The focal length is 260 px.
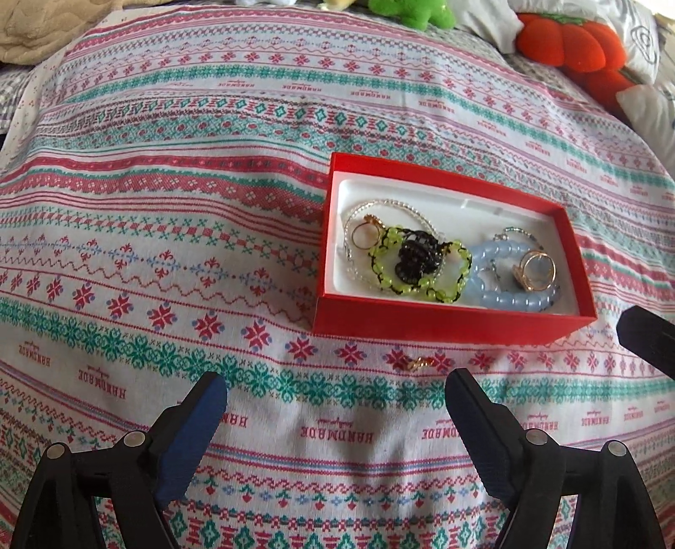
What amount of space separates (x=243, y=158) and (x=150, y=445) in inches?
8.29

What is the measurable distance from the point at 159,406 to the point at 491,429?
0.538 ft

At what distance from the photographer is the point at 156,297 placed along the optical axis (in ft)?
0.547

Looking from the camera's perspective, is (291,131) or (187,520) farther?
(291,131)

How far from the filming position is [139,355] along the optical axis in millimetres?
151

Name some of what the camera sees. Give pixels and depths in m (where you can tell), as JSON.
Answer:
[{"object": "clear bead chain", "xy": [396, 203]}, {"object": "red box", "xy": [443, 327], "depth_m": 0.167}, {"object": "blue bead bracelet", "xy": [501, 291]}, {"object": "green bead bracelet", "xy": [422, 263]}]

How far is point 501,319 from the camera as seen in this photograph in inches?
5.97

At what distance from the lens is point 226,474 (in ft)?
0.450

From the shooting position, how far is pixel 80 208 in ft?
0.604

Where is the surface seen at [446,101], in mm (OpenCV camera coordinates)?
(119, -200, 283)

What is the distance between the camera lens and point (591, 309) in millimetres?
154

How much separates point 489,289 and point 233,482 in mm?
186

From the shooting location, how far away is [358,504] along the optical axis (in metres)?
0.143

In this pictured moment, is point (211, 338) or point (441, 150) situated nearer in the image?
point (211, 338)

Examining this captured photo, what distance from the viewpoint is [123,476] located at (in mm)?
51

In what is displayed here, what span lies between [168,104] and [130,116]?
49 mm

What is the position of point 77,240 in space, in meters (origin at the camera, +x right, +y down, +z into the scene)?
(-0.196, -0.033, 0.171)

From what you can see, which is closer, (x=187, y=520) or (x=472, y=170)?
(x=187, y=520)
